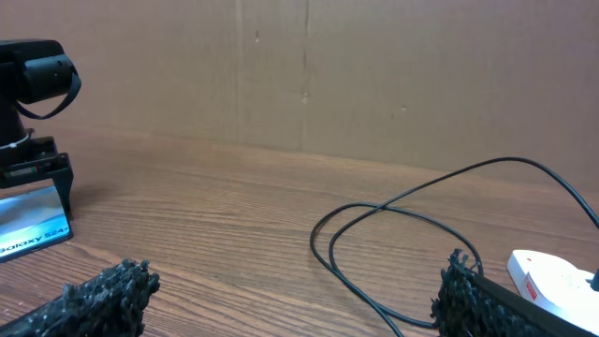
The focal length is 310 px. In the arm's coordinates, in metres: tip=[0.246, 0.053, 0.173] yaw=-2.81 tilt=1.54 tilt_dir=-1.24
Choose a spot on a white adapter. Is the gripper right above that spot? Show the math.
White adapter: pixel (552, 284)
Going straight down, the gripper lands: below the picture
Offset right in the picture: about 0.256 m
Offset up in the picture: about 0.149 m
Picture right, in the arm's axes = (cos(yaw), sin(yaw)) = (cos(-2.81), sin(-2.81)) = (-0.946, -0.326)
Picture up, in the arm's axes = (-sin(yaw), cos(yaw)) = (0.326, -0.946)
Move = offset right * picture right + offset up * picture up = 0.256 * (-0.946, -0.326) + 0.149 * (0.326, -0.946) = (-0.194, -0.224) m
Goal = tip + move = (0.246, 0.053) + (-0.194, -0.224) = (0.052, -0.171) m
Distance to move = sqrt((-0.194)^2 + (-0.224)^2) = 0.296 m
Lined up (within 0.02 m)? 0.296 >= 0.02, so no
